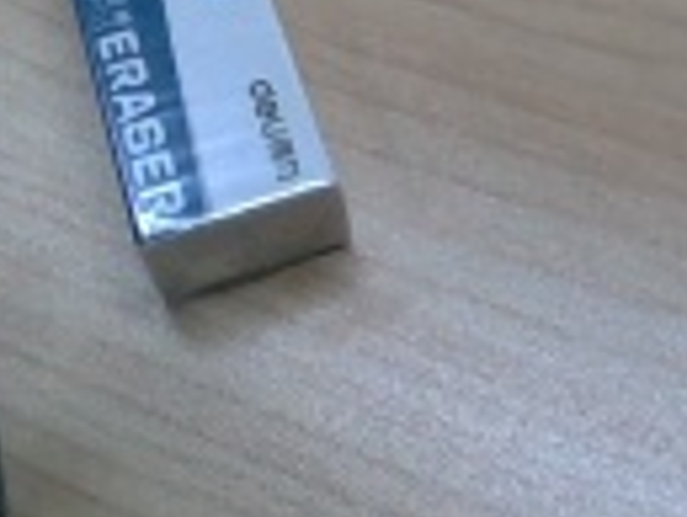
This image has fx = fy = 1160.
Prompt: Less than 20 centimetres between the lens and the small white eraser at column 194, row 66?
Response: yes

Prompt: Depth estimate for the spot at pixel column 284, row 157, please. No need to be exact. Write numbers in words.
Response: ten centimetres

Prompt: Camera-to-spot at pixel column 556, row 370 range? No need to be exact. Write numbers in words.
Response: ten centimetres

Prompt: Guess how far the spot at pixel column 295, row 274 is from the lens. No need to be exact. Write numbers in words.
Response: eleven centimetres

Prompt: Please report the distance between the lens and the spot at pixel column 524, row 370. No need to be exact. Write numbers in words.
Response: ten centimetres

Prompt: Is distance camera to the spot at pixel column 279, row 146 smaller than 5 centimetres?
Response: no

